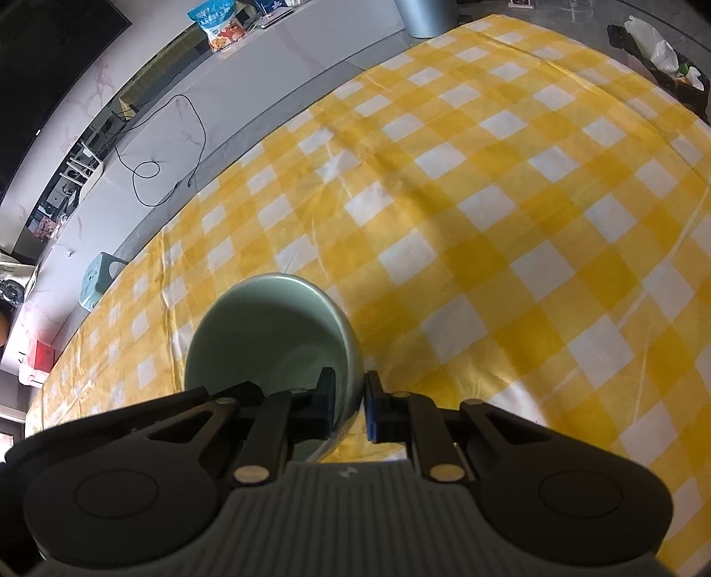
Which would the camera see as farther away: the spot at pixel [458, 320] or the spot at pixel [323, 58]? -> spot at pixel [323, 58]
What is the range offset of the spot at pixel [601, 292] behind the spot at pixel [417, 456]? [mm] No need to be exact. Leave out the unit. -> 75
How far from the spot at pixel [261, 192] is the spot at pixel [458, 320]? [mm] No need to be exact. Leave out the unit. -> 201
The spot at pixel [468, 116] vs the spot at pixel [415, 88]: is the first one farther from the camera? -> no
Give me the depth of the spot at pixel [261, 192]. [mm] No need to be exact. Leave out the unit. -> 275
